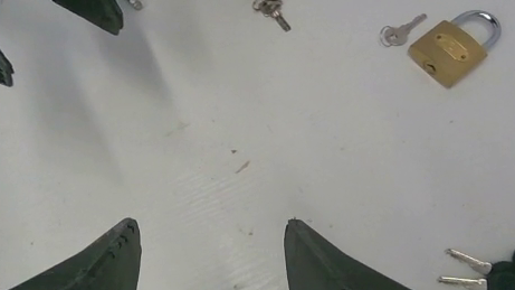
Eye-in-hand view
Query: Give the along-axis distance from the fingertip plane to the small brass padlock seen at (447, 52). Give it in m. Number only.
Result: 0.224
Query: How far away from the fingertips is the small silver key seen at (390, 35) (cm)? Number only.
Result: 31.6
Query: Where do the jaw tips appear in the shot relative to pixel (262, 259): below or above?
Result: above
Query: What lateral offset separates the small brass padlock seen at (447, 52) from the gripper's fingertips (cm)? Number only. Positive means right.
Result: 19.0
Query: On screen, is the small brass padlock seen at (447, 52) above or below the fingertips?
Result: above
